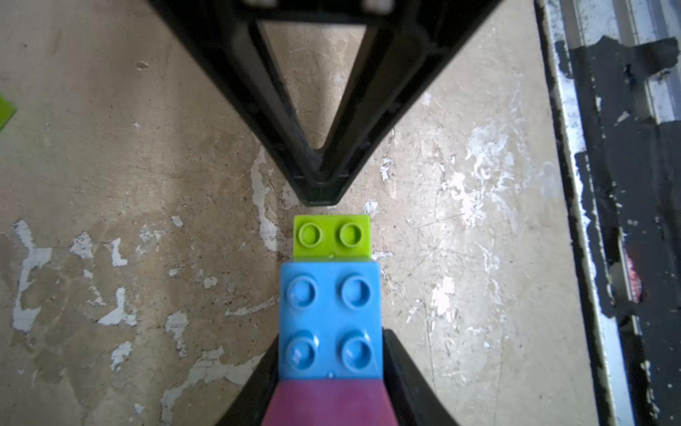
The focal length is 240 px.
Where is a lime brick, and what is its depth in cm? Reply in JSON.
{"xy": [332, 236], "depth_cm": 9.4}
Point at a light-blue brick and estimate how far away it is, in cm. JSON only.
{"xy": [330, 320], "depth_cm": 7.3}
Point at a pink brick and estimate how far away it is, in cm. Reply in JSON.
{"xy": [328, 402], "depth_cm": 6.2}
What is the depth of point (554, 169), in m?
0.135
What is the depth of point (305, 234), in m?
0.094
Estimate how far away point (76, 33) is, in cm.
16.1
